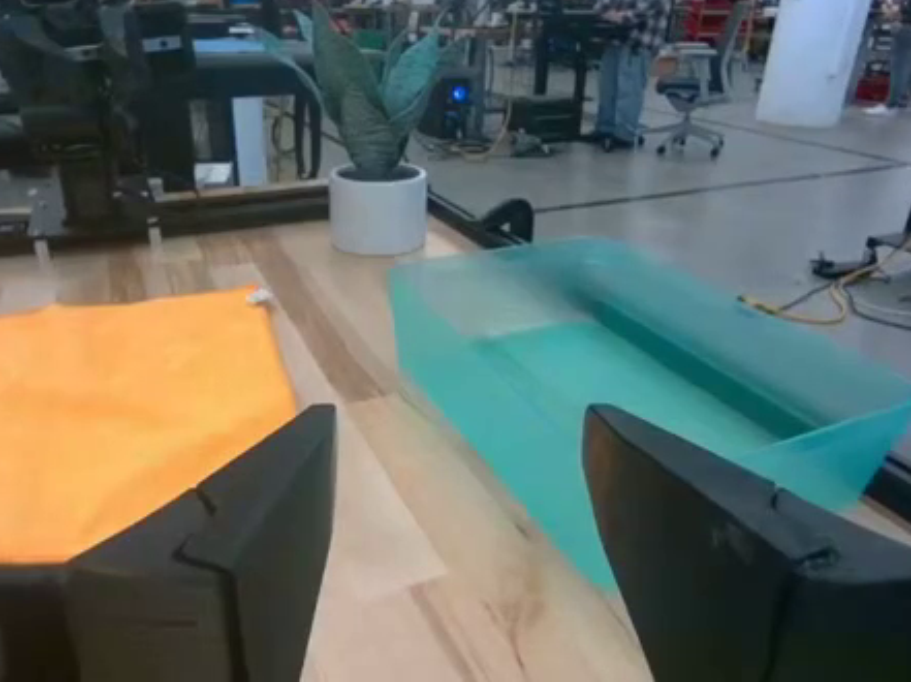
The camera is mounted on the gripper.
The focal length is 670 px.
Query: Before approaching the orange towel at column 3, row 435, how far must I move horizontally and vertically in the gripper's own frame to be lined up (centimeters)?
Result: It's 24.0cm to the left and 14.6cm down.
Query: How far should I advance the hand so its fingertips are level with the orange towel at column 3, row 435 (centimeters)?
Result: Roughly 24.1cm ahead of the tips.
